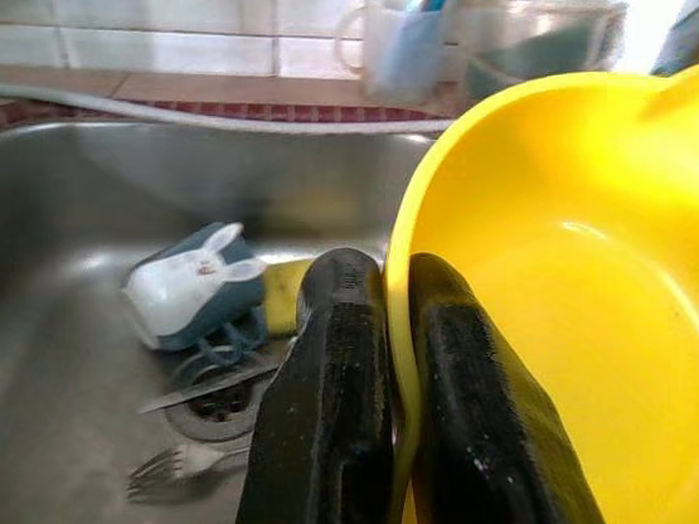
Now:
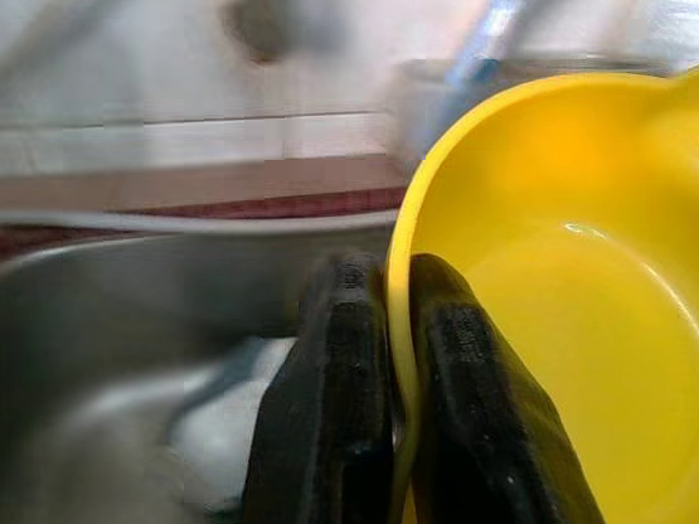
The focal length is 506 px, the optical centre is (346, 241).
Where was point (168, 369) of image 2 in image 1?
[150, 240]
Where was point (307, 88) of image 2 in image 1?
[291, 11]
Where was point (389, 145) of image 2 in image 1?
[359, 69]
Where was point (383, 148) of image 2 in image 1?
[357, 72]
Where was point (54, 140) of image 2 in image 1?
[77, 38]
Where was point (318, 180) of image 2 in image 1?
[290, 94]
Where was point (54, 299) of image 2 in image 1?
[58, 162]
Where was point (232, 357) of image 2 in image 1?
[196, 233]
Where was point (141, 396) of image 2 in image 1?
[126, 258]
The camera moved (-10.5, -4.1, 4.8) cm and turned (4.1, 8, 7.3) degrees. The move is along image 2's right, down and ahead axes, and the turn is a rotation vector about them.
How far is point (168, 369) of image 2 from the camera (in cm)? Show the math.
Same point in image 1: (150, 240)
Lens distortion: small
Without the rotation = (150, 240) rotated by (-4.1, -8, -7.3) degrees = (67, 309)
Parallax in x = 67 - 168 = -101 px
Pixels from centre = 67 - 346 = -279 px
Depth = (focal length × move right - pixels from centre × move ahead) / parallax = (506 × (-10.5) - (-279) × 4.8) / (-101) = (-5313 - (-1339.2)) / (-101) = -3973.8 / (-101) = 39.3 cm
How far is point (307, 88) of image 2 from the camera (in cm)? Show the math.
Same point in image 1: (291, 11)
Lens distortion: small
Without the rotation = (291, 11) rotated by (-4.1, -8, -7.3) degrees = (194, 61)
Parallax in x = 194 - 307 = -113 px
Pixels from centre = 194 - 346 = -152 px
Depth = (focal length × move right - pixels from centre × move ahead) / parallax = (506 × (-10.5) - (-152) × 4.8) / (-113) = (-5313 - (-729.6)) / (-113) = -4583.4 / (-113) = 40.6 cm
